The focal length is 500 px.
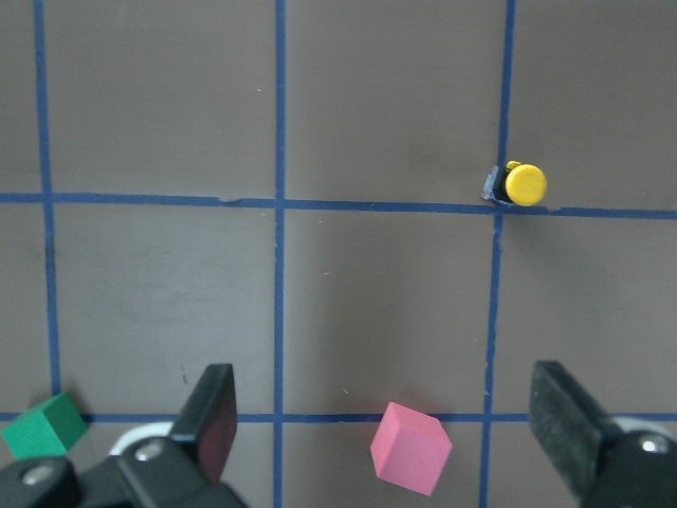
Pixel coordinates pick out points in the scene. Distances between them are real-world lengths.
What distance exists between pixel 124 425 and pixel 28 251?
0.212 m

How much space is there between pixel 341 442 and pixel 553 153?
398mm

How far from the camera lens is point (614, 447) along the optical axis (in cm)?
10.4

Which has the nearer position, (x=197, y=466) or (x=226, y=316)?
(x=197, y=466)

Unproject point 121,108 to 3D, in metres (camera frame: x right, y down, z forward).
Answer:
(-0.230, -0.147, 0.503)

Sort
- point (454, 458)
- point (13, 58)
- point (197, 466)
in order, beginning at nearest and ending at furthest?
point (197, 466) → point (13, 58) → point (454, 458)

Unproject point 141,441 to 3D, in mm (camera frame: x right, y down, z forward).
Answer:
(-42, 38, 100)

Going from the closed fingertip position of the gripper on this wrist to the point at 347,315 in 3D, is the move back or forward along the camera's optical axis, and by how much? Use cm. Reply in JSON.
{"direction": "forward", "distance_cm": 38.4}

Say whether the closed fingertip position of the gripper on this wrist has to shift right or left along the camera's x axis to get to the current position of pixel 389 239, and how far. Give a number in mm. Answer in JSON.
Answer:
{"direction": "right", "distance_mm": 35}

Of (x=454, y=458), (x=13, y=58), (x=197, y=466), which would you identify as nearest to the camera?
(x=197, y=466)

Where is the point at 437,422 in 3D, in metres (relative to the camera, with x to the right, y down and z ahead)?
(0.099, 0.187, 0.543)

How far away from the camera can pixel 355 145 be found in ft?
1.718

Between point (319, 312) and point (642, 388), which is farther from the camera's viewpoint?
point (642, 388)

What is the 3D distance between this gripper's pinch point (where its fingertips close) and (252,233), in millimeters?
388

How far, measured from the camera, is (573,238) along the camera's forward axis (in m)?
0.551

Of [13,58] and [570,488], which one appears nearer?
[570,488]

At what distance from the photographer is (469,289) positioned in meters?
0.549

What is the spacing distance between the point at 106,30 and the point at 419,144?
1.108 feet

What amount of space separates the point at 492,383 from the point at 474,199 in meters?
0.210

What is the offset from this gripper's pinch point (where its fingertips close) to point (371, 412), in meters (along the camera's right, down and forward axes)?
(0.017, 0.141, 0.398)

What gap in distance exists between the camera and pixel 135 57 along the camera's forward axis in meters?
0.498

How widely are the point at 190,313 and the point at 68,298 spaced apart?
128 mm

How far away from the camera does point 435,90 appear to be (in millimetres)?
523

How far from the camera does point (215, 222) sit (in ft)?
1.715

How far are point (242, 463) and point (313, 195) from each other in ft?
1.013

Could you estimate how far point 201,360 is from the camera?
0.538 meters

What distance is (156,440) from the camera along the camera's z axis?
0.336 feet
